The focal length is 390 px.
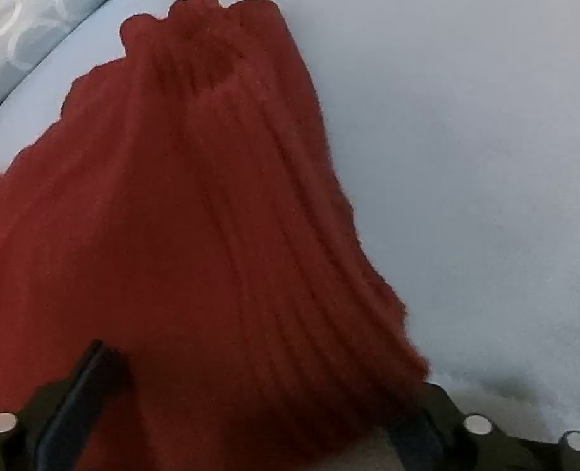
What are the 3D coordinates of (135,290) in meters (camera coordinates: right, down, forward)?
(-0.049, 0.018, 0.117)

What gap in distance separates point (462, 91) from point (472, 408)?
113 millimetres

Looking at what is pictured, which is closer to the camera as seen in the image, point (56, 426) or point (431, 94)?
point (56, 426)

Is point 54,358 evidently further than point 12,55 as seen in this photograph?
No

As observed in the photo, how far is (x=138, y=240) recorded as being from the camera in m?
0.120

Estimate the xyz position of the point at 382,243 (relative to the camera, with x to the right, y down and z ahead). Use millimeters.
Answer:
(31, 2, 127)

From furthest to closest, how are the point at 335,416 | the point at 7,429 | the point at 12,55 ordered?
1. the point at 12,55
2. the point at 335,416
3. the point at 7,429

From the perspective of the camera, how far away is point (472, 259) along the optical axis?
0.368 feet

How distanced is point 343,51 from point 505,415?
16.3 centimetres

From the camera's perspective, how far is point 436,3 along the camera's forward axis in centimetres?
16.1

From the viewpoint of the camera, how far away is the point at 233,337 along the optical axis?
105mm

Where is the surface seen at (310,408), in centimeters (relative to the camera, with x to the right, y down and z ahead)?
(0.6, 4.6, 9.6)

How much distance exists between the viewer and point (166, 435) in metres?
0.105

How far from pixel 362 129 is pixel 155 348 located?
110mm

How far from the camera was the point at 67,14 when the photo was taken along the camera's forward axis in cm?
39.7

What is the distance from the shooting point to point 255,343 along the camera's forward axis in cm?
10.2

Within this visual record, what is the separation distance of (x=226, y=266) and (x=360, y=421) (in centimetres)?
5.8

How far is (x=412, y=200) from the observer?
0.422ft

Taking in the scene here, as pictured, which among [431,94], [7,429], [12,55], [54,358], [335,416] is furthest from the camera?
[12,55]

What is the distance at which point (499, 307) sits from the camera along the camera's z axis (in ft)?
0.337

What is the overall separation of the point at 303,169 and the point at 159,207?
0.158 feet

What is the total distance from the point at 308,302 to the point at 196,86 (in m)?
0.095
